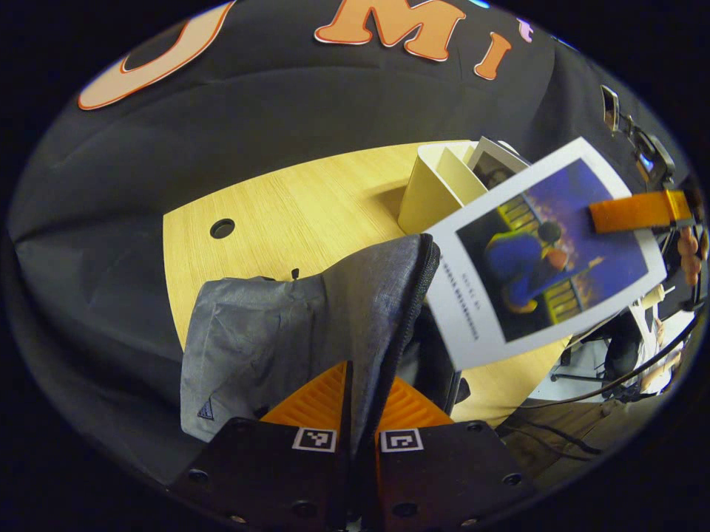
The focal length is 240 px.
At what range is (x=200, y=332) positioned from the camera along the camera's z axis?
26.7cm

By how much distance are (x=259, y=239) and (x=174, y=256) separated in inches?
8.01

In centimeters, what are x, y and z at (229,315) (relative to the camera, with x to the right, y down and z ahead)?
(-17.6, 7.9, 29.3)

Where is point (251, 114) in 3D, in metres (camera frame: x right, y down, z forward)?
(-0.206, -0.348, 0.348)

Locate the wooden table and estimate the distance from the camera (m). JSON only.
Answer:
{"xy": [297, 207], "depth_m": 0.494}

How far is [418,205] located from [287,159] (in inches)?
14.34

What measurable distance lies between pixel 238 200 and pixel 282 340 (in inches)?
15.88

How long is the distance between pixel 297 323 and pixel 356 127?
1.838 ft

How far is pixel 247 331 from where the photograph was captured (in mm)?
283

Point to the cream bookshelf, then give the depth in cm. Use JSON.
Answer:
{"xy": [430, 184], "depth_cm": 35.1}

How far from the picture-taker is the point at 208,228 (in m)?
0.446

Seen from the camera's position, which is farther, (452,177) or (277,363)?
(452,177)

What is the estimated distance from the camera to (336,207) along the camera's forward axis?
0.503m

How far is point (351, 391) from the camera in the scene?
3.78 inches

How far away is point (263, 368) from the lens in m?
0.260

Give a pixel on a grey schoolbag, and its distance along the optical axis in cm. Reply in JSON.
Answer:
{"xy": [281, 324], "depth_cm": 29.3}

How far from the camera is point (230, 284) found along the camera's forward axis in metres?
0.324

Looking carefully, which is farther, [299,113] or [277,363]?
[299,113]

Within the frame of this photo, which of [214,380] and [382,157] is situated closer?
[214,380]

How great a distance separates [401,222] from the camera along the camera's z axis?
1.585ft
